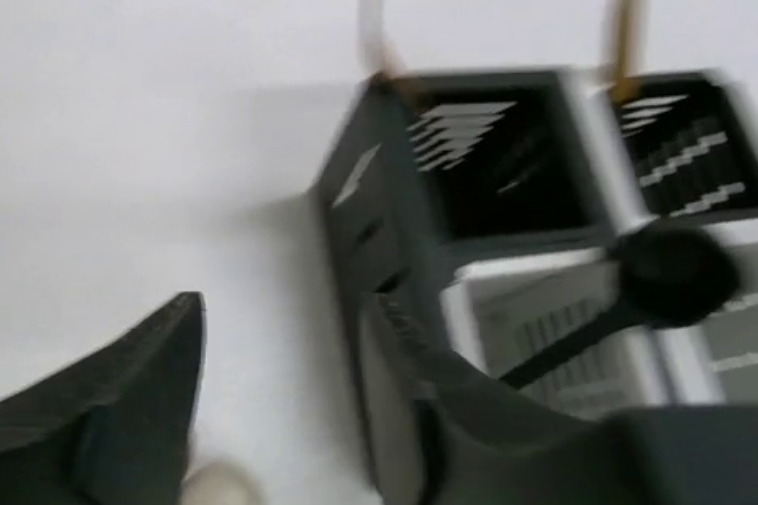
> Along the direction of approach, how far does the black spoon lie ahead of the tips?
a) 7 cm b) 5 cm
a
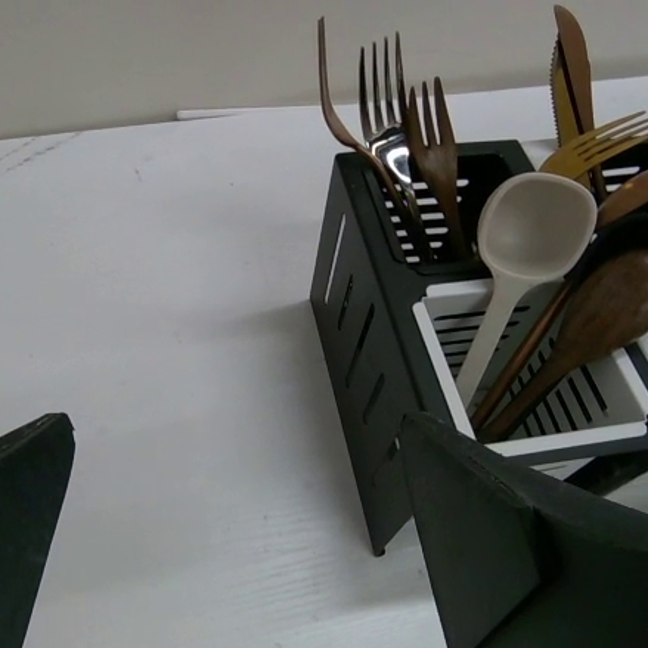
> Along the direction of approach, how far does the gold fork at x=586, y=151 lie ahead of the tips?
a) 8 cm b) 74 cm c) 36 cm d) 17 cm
d
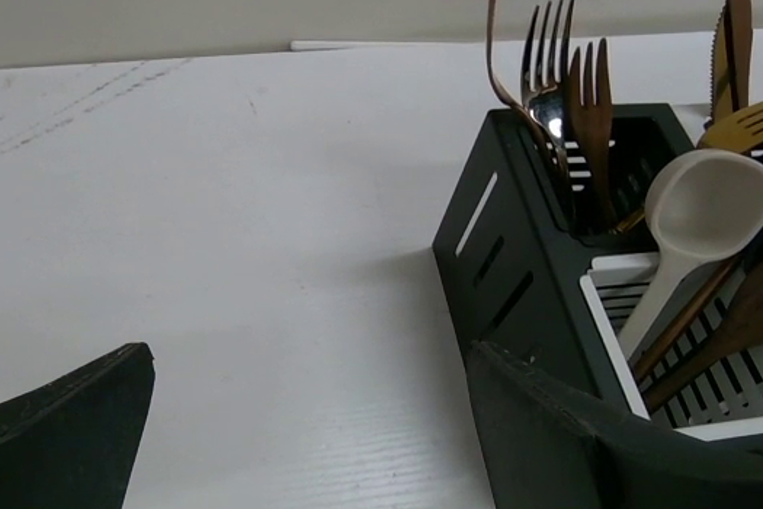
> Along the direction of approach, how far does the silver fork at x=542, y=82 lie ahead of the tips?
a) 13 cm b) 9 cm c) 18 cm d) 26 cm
c
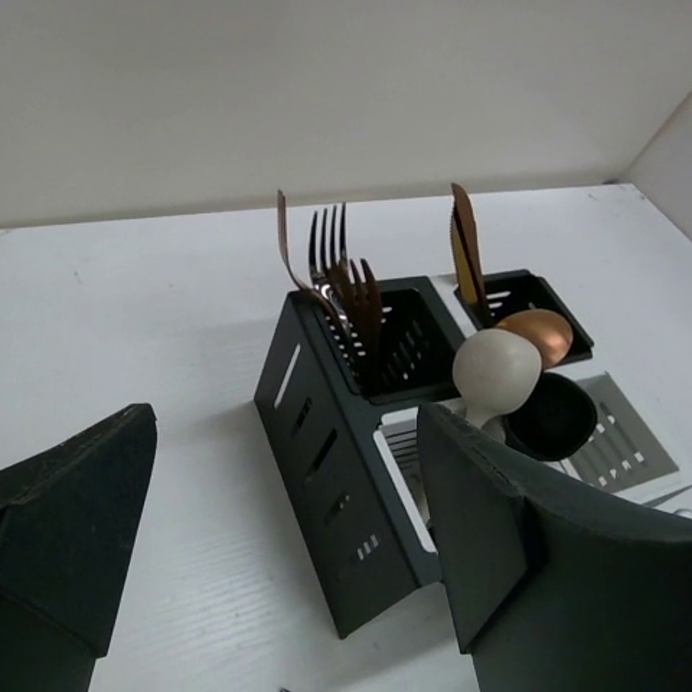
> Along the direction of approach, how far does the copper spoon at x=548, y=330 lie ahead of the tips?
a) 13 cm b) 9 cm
a
